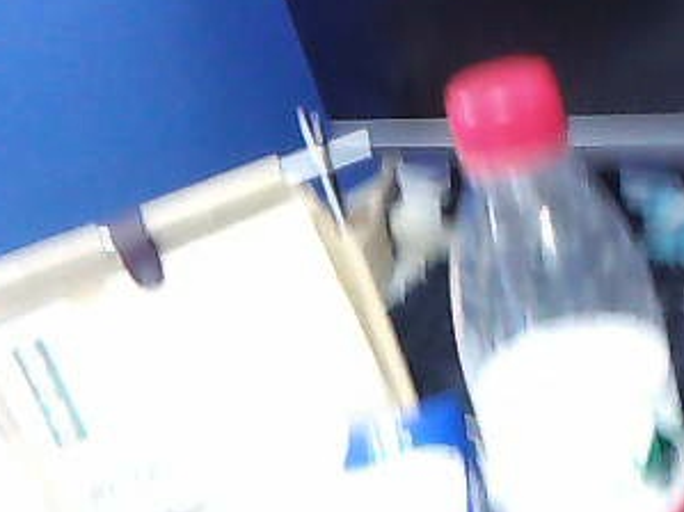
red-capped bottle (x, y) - (563, 376)
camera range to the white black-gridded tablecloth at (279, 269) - not found
